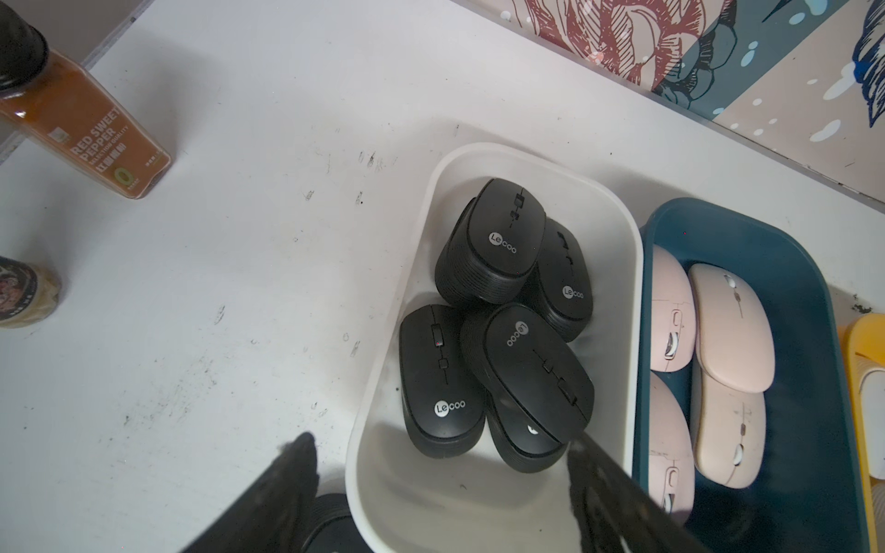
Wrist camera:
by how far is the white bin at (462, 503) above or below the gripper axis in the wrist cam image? Around 14.8 cm down, I think.
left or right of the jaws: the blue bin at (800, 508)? Right, that's it.
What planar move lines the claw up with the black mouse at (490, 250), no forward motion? The move is 3.3 cm to the right and 0.7 cm up.
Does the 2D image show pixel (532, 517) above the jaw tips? No.
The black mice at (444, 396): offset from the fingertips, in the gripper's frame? In the end effector's own frame, reaching the black mice at (444, 396) takes a move of 0.3 cm to the right, 7.5 cm down and 8.6 cm forward.
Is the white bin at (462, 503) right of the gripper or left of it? Right, no doubt.
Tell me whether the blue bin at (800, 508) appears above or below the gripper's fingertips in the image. The blue bin at (800, 508) appears below the gripper's fingertips in the image.
